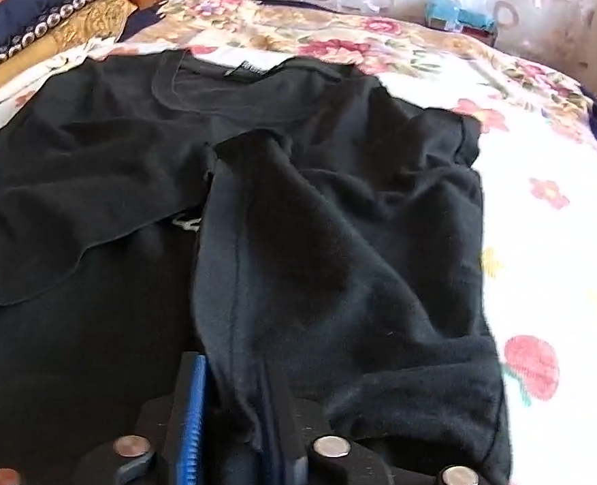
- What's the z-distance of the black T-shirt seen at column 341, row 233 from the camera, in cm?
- The black T-shirt seen at column 341, row 233 lies at roughly 16.2 centimeters from the camera.
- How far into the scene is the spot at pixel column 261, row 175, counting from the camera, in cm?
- The spot at pixel column 261, row 175 lies at roughly 19.1 centimeters from the camera.
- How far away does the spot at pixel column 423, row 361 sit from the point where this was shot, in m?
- Along the camera's viewing axis, the spot at pixel column 423, row 361 is 0.132 meters out.
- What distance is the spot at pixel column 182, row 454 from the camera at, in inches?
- The spot at pixel column 182, row 454 lies at roughly 2.8 inches from the camera.
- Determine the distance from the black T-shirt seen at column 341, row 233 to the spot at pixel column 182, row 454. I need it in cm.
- In the real scene, the black T-shirt seen at column 341, row 233 and the spot at pixel column 182, row 454 are separated by 10.8 centimeters, point to point.
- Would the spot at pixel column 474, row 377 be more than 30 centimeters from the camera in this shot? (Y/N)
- N.
